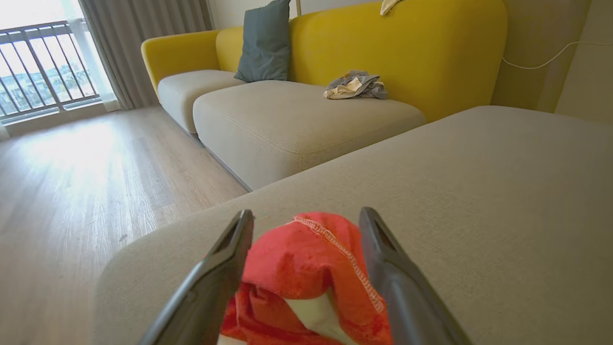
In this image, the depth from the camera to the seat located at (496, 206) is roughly 37.8 centimetres.
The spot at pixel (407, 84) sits 91.7 centimetres from the camera.
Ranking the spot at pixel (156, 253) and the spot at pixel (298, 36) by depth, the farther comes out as the spot at pixel (298, 36).
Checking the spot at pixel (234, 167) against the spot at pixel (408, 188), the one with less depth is the spot at pixel (408, 188).
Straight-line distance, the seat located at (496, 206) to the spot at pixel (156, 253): 49.2 centimetres.
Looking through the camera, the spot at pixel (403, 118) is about 79.6 centimetres away.
